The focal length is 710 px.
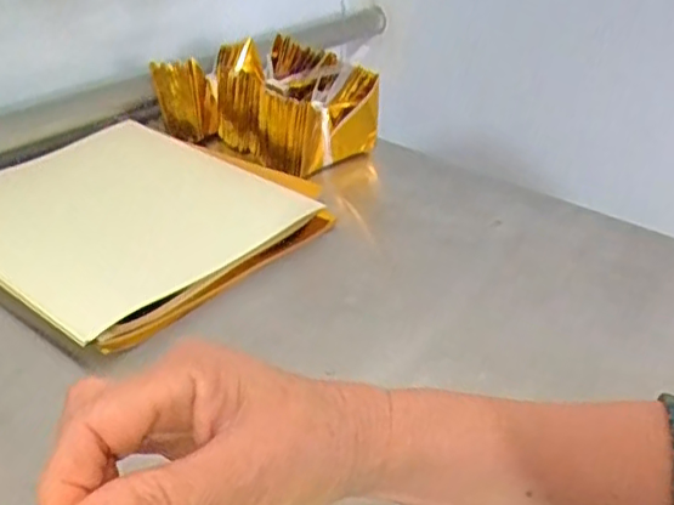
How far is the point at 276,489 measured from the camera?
0.805 ft

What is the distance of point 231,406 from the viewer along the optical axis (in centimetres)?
25.4

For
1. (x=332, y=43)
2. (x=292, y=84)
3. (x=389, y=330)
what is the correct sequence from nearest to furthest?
(x=389, y=330) < (x=292, y=84) < (x=332, y=43)

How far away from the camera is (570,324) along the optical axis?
458mm

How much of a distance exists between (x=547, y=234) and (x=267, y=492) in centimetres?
34.8

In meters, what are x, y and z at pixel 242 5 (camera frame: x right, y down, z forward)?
(-0.136, -0.354, 1.014)

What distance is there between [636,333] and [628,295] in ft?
0.109

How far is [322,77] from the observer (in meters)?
0.644

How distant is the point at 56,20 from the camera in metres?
0.652

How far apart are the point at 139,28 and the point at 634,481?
0.589 meters

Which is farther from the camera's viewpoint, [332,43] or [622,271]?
[332,43]

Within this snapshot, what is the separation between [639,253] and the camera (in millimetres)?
516

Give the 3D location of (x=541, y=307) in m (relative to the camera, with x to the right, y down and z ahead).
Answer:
(0.136, 0.037, 0.471)

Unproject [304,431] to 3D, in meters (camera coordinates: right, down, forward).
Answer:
(-0.012, 0.064, 0.252)

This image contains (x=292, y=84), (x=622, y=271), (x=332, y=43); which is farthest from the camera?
(x=332, y=43)

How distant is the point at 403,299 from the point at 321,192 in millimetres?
135

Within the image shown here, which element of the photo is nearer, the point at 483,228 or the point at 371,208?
the point at 483,228

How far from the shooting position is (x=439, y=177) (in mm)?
595

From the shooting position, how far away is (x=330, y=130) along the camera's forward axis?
0.617 meters

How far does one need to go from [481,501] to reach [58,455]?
0.526ft

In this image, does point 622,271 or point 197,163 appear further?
point 197,163

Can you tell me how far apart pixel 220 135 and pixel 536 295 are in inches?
13.59

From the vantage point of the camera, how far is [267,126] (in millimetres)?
598
